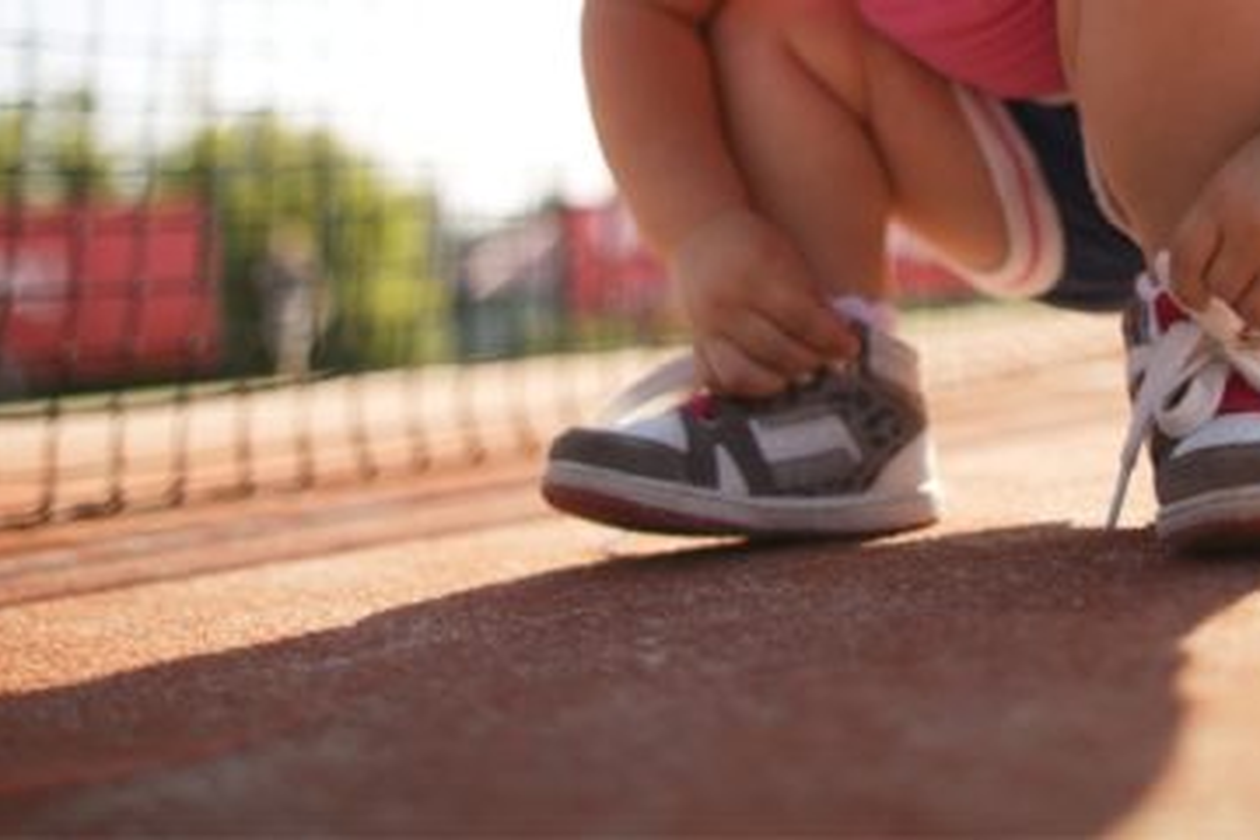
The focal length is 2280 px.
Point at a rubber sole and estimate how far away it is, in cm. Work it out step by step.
Position in the image: (726, 512)
Edges: (540, 491), (936, 519)
Size in pixels = √((936 − 540)² + (519 − 491)²) = 397 px
Actual size ≈ 15.0 cm
Depth = focal length × actual size / size in pixels = 2280 × 15.0 / 397 = 86.1 cm
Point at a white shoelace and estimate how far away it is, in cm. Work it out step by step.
Position in the image: (1198, 372)
Edges: (1107, 526), (1240, 323)
Size in pixels = √((1240 − 1107)² + (526 − 323)²) = 243 px
Actual size ≈ 8.3 cm
Depth = focal length × actual size / size in pixels = 2280 × 8.3 / 243 = 77.9 cm
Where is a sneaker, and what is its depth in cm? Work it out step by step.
Position in the image: (757, 456)
Edges: (547, 474), (929, 442)
Size in pixels = √((929 − 547)² + (474 − 442)²) = 383 px
Actual size ≈ 14.8 cm
Depth = focal length × actual size / size in pixels = 2280 × 14.8 / 383 = 88.1 cm
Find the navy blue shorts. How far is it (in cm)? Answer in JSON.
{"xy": [1076, 215], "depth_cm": 97.2}
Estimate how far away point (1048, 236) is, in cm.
97.5
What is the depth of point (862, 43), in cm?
94.3
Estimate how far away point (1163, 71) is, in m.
0.775
